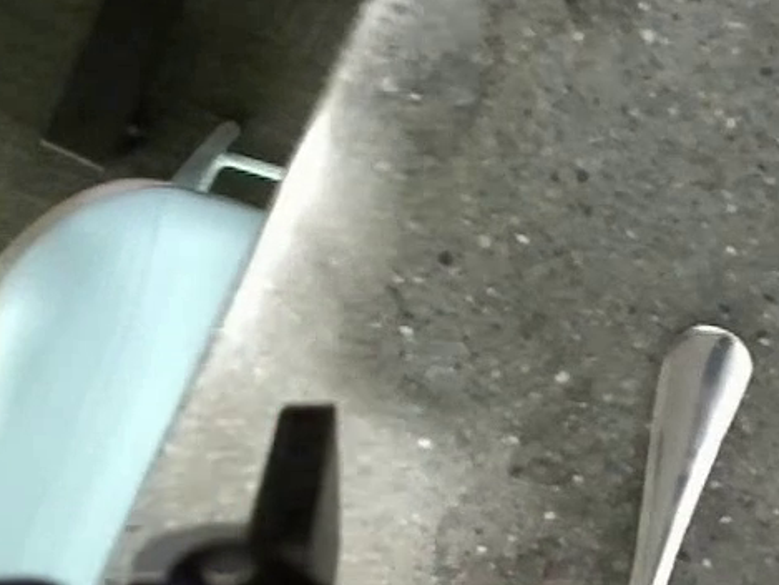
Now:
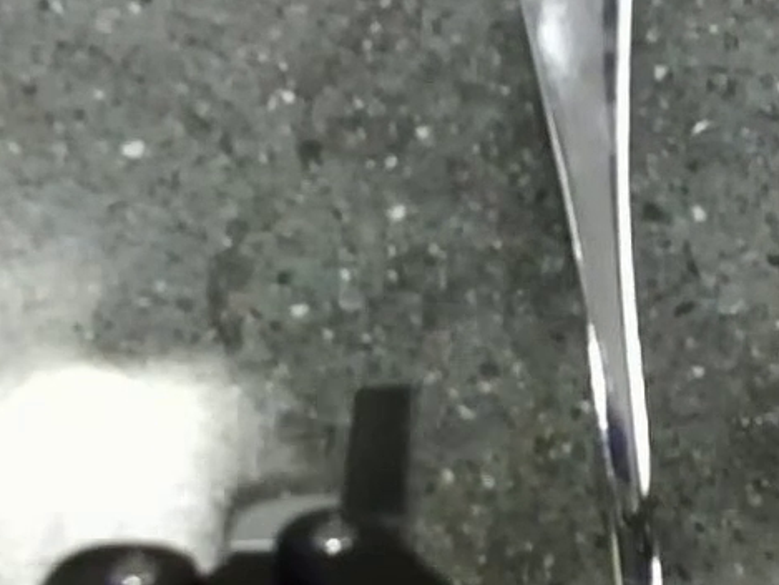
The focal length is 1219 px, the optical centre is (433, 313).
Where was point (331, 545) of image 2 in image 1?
on the gripper
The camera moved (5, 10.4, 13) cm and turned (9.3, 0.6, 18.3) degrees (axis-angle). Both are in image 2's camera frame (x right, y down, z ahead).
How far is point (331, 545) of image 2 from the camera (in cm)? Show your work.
In image 1: it moves with the camera, so can't triangulate
Depth by eye ≈ 11.9 cm
